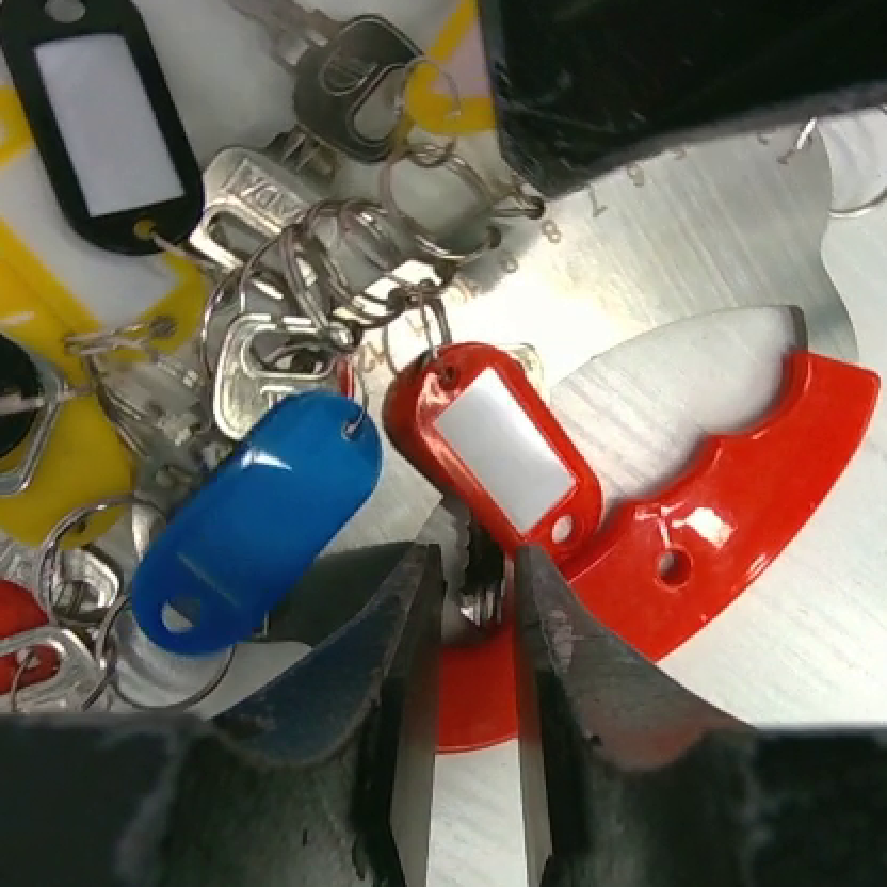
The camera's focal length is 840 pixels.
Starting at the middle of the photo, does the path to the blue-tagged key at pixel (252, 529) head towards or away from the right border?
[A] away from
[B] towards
A

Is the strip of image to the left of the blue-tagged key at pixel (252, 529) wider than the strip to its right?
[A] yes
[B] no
B

